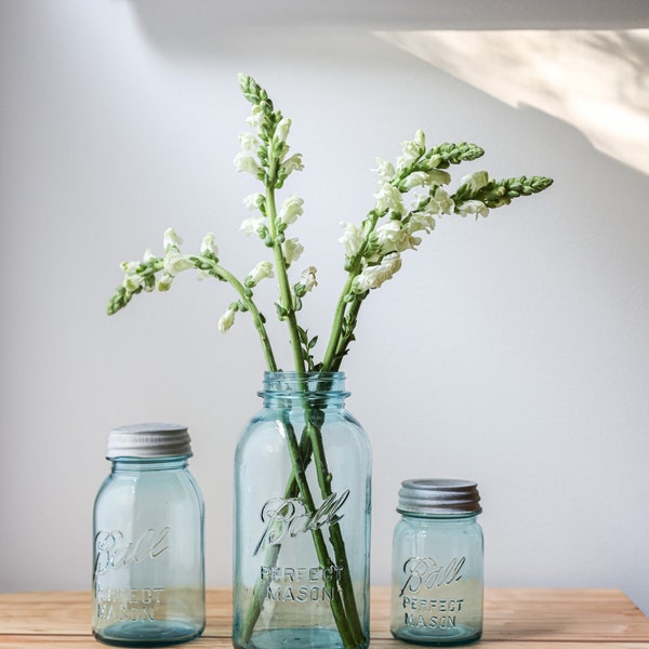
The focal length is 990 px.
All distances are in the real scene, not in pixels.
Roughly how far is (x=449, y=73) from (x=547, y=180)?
1.59 feet

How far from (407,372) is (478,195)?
1.49ft

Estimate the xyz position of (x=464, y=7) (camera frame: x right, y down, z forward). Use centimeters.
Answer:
(21, -49, 152)

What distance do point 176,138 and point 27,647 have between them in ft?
2.55

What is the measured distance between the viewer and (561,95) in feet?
4.97

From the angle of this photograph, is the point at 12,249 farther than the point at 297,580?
Yes

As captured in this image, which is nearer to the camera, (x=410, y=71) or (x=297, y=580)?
(x=297, y=580)

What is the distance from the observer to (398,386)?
60.2 inches

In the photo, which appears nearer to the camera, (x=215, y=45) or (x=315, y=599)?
(x=315, y=599)

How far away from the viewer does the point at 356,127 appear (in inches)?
60.2

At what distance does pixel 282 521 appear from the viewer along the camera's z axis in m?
1.13

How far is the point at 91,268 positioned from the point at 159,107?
0.89 ft

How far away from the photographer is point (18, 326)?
5.03 feet

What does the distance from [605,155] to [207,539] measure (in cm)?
85

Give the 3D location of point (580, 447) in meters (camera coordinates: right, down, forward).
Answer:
(0.39, 0.19, 1.52)

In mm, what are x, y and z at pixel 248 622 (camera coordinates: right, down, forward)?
(-87, 341, 1131)

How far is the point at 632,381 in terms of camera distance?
4.97 feet

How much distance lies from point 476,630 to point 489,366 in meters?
0.45

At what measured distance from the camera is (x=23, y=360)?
153 centimetres

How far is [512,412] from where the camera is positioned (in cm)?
152

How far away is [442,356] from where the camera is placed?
1.53 meters
